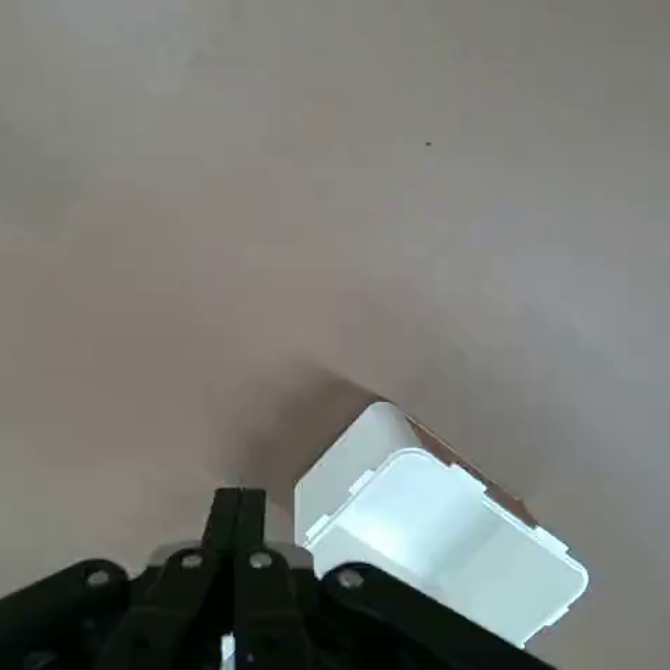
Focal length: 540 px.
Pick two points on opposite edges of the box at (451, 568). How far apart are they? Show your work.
Real span ≈ 23.2 cm
Edge pixels: (318, 461), (533, 634)
Apparent span = √((533 − 318)² + (634 − 461)²) = 276 px
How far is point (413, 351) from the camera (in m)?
0.487
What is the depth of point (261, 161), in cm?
43.0
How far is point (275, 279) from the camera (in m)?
0.463
